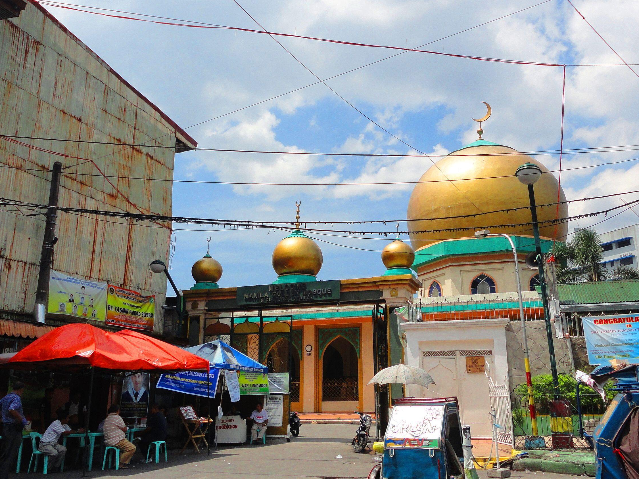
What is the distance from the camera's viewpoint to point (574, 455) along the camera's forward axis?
10.6 metres

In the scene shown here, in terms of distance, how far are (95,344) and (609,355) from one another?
40.2ft

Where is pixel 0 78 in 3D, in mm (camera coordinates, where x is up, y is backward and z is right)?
(3558, -13846, -7007)

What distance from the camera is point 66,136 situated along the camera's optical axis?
1573 cm

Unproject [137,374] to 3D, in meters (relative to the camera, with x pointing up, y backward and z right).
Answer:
(-3.11, -14.72, -4.19)

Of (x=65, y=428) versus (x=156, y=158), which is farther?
(x=156, y=158)

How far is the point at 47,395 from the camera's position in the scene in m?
13.7

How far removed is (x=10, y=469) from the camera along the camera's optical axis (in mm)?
11477

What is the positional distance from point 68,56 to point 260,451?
11.0 m

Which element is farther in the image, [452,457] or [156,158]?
[156,158]

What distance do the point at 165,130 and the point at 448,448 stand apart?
15685 mm

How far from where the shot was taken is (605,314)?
18.4 m

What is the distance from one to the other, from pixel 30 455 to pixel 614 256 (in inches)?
2518

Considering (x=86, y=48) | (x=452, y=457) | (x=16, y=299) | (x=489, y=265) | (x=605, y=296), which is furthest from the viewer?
(x=489, y=265)

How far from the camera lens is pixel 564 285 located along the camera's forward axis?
75.0 feet

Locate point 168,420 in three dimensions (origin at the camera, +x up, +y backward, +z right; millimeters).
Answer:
(-4998, -17634, -4167)

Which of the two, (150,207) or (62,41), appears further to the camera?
(150,207)

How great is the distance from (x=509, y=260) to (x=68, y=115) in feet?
58.4

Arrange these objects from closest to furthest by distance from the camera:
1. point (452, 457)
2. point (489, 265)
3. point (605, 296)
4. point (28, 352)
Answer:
point (452, 457)
point (28, 352)
point (605, 296)
point (489, 265)

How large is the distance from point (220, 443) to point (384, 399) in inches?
169

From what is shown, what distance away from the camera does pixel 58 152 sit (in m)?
15.6

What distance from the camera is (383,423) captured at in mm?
15117

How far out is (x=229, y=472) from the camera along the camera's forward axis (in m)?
11.1
